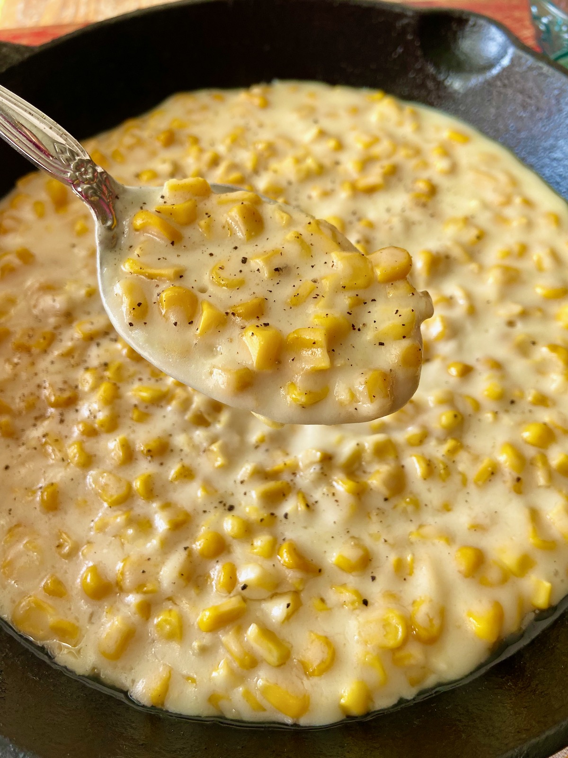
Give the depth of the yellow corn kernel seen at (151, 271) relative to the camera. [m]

0.200m

